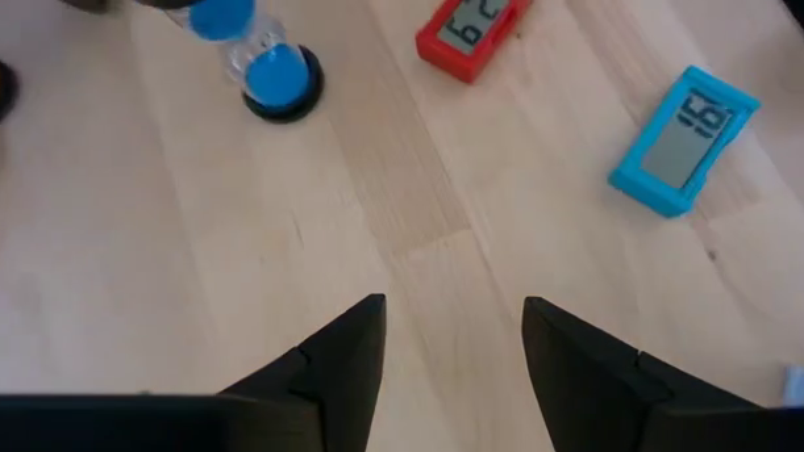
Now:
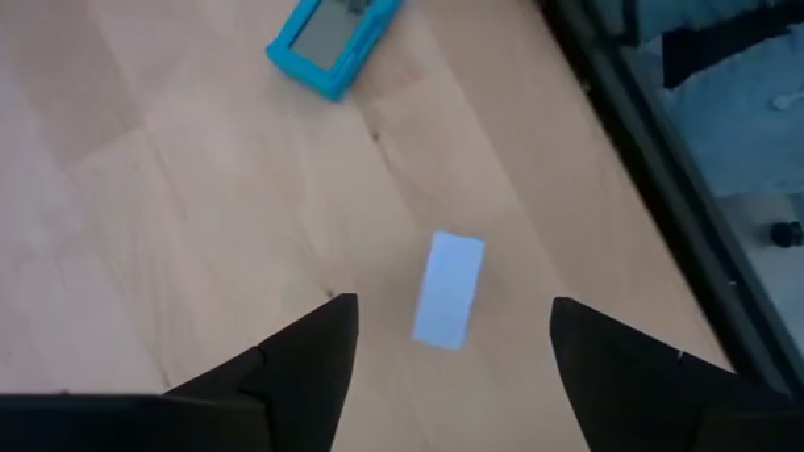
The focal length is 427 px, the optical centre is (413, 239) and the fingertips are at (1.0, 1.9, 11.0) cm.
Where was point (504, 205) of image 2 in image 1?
out of view
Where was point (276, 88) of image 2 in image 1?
[606, 201]
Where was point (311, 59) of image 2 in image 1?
[661, 178]
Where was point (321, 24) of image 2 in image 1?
[669, 145]
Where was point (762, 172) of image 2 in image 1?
out of view
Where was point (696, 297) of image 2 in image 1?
out of view
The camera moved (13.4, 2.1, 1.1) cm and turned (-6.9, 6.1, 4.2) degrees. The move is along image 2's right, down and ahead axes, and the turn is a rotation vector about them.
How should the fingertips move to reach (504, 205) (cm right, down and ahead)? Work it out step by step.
Match in image 1: out of view, so can't triangulate
Depth by eye ≈ 19.3 cm
Right of the camera = (x - centre x) × depth / focal length = (504 - 413) × 19.3 / 427 = 4.1 cm
Down from the camera = (y - centre y) × depth / focal length = (205 - 239) × 19.3 / 427 = -1.5 cm
Offset = (right, down, depth) - fingertips = (4.1, -1.5, 19.3) - (1.0, 1.9, 11.0) = (3.1, -3.4, 8.3) cm
Between the fingers? no
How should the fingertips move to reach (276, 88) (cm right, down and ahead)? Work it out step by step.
Match in image 1: (606, 201)
Lens distortion: small
Without the rotation = (606, 201) rotated by (6.9, -6.1, -4.2) degrees = (552, 139)
Shift in x = 552 - 276 = 276 px
Pixels from centre = 552 - 413 = 139 px
Depth = (focal length × move right - pixels from centre × move ahead) / shift = (427 × 13.4 - 139 × 1.1) / 276 = (5721.8 - 152.9) / 276 = 5568.9 / 276 = 20.2 cm
Right of the camera = (x - centre x) × depth / focal length = (276 - 413) × 20.2 / 427 = -6.5 cm
Down from the camera = (y - centre y) × depth / focal length = (88 - 239) × 20.2 / 427 = -7.1 cm
Offset = (right, down, depth) - fingertips = (-6.5, -7.1, 20.2) - (1.0, 1.9, 11.0) = (-7.5, -9.0, 9.2) cm
Between the fingers? no
